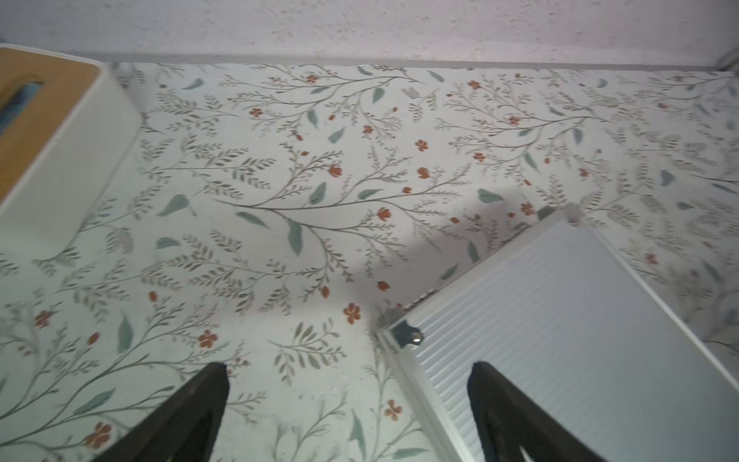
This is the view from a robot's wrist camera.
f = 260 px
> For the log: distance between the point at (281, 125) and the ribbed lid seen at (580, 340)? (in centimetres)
Roughly 34.2 cm.
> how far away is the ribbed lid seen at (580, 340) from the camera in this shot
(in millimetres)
Roughly 191 mm.
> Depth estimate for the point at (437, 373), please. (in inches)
Roughly 6.7 in.
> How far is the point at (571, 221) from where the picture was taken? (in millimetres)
Roughly 228 mm.
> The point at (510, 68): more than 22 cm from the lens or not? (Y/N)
Y.
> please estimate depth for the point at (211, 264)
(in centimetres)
Roughly 24.3 cm.
